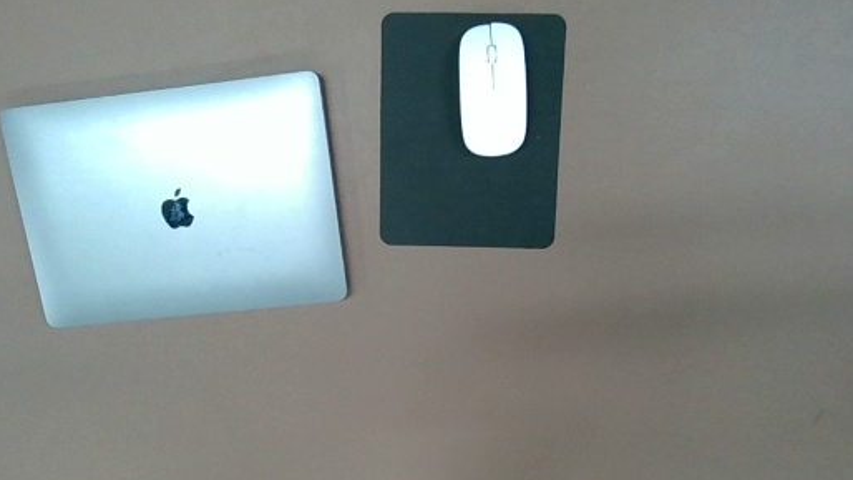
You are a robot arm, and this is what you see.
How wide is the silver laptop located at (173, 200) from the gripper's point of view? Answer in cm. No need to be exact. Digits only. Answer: 21
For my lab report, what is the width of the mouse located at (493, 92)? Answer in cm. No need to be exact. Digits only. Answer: 6
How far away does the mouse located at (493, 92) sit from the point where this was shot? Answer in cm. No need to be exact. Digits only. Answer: 56
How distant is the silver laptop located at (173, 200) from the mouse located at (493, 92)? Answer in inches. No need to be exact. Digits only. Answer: 12
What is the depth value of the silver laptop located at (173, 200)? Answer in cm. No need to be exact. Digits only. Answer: 60
